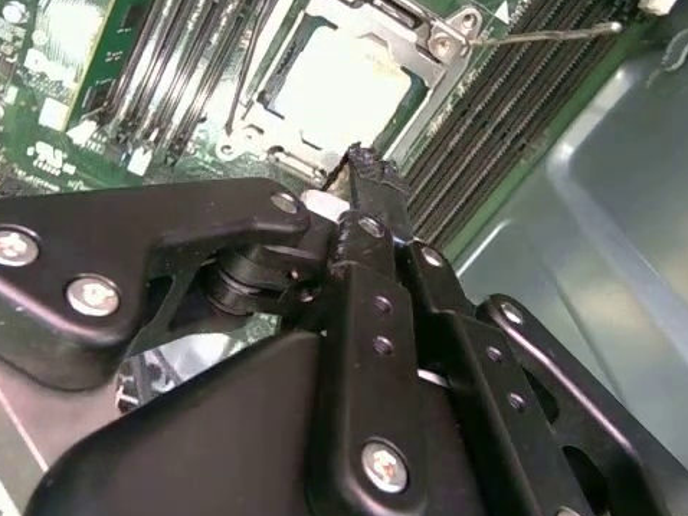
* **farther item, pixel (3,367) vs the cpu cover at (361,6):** the cpu cover at (361,6)
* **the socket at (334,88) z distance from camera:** 8.5in
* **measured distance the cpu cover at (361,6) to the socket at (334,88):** 1.2in
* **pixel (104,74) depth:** 7.8in
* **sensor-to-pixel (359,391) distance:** 2.9in
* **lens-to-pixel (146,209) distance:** 3.5in
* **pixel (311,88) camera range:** 8.5in
